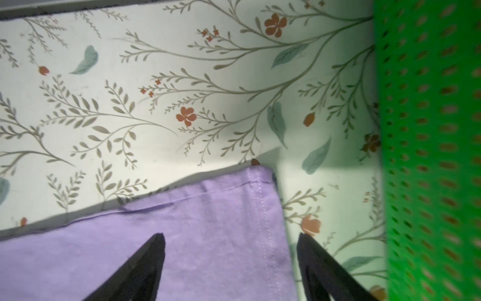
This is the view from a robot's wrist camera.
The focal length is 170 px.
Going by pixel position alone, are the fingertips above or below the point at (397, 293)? Above.
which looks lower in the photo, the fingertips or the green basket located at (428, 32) The fingertips.
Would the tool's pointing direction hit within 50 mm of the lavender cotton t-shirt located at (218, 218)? Yes.
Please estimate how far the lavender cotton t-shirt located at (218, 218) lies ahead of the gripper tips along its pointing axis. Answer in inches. 1.5
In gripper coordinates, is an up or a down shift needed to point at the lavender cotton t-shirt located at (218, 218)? down
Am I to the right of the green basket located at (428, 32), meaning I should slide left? No.
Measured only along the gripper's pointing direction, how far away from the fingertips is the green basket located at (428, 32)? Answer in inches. 1.3
